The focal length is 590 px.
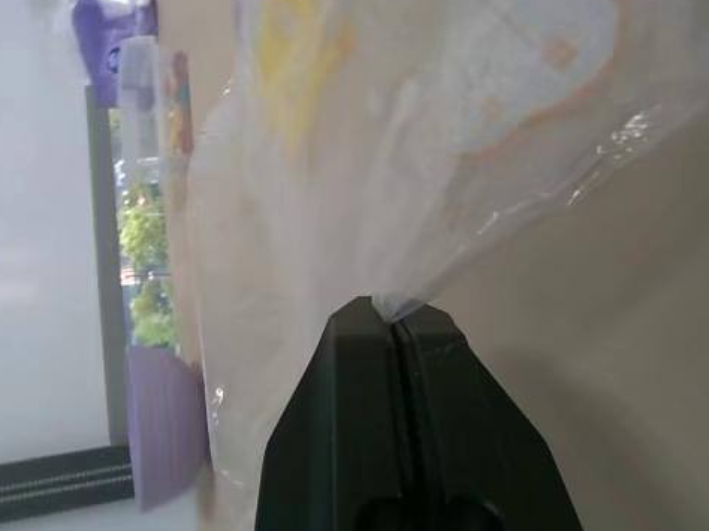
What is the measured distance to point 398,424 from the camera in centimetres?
6.9

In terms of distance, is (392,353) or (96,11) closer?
(392,353)

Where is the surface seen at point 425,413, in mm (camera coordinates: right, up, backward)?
(8, -17, -67)

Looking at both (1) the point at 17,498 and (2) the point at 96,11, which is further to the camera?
(1) the point at 17,498

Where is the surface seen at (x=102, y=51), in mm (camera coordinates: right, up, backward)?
(-240, 204, -547)

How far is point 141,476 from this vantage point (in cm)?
35.7

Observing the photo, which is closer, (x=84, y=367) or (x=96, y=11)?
(x=96, y=11)

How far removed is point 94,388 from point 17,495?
164mm

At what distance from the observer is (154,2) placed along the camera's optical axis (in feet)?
1.736

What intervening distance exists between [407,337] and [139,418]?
0.307m

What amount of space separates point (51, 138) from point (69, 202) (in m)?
0.088

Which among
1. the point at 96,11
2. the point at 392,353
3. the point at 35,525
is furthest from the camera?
the point at 35,525

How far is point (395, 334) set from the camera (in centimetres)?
8.1

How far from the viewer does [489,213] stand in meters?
0.078

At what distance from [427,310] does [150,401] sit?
0.306 meters

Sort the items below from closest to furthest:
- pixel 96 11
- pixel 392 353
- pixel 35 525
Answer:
pixel 392 353 → pixel 96 11 → pixel 35 525

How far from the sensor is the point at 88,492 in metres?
0.731

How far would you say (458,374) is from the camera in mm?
73

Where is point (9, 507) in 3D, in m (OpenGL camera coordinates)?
(-0.447, -0.315, -0.734)

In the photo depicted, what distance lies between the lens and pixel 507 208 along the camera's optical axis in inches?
3.03

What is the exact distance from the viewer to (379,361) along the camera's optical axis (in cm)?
7.2
